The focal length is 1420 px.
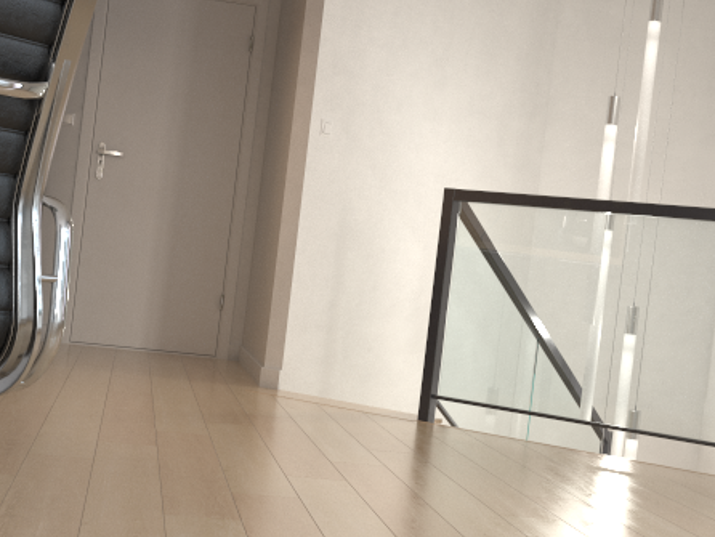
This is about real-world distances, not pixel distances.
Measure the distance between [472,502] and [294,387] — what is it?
9.70 feet

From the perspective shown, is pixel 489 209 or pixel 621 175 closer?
pixel 489 209

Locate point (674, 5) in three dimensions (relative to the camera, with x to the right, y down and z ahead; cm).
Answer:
(195, -162, 870)

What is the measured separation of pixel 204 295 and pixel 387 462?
3.84 meters

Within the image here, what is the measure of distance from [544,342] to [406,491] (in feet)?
6.06

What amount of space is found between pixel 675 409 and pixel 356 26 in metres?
2.65

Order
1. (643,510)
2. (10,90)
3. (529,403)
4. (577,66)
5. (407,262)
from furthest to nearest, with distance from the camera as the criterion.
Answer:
(577,66) > (407,262) > (529,403) > (643,510) > (10,90)

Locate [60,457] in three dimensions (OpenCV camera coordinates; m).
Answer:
(-0.82, 0.52, 3.98)

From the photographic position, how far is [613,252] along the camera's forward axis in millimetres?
5603

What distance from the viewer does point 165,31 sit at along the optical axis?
8.24m

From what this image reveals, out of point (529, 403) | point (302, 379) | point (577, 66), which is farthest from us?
point (577, 66)

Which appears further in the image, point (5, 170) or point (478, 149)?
point (478, 149)

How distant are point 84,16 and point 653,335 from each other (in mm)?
3995

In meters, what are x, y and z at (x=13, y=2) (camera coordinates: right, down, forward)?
(-0.42, -0.32, 1.75)

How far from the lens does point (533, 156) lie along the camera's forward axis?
8.50 meters

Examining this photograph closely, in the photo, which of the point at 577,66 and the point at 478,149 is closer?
the point at 478,149

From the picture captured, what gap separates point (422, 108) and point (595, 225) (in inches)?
81.2

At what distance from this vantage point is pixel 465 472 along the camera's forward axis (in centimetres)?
459

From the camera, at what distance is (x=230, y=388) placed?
6.56 meters

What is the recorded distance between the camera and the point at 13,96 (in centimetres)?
174

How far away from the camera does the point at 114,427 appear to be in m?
4.76

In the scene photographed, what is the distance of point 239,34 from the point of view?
327 inches

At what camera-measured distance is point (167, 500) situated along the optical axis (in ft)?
11.4
